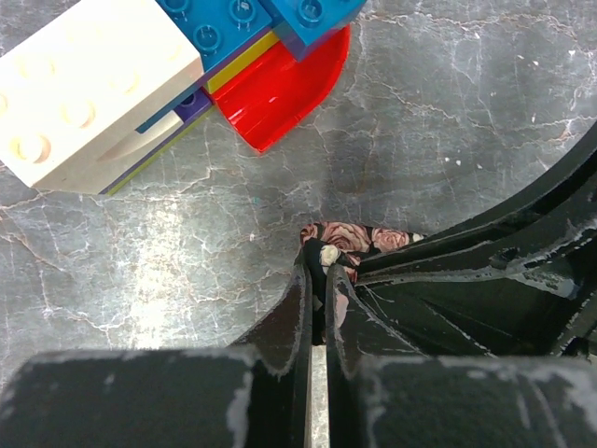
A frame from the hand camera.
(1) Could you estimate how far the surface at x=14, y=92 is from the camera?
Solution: It's roughly 0.117 metres from the lens.
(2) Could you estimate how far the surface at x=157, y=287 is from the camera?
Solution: It's roughly 0.201 metres from the lens.
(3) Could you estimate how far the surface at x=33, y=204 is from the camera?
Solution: It's roughly 0.192 metres from the lens.
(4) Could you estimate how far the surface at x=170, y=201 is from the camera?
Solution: It's roughly 0.200 metres from the lens.
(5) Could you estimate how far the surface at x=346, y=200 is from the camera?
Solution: It's roughly 0.213 metres from the lens.
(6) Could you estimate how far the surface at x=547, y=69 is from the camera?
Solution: It's roughly 0.227 metres from the lens.
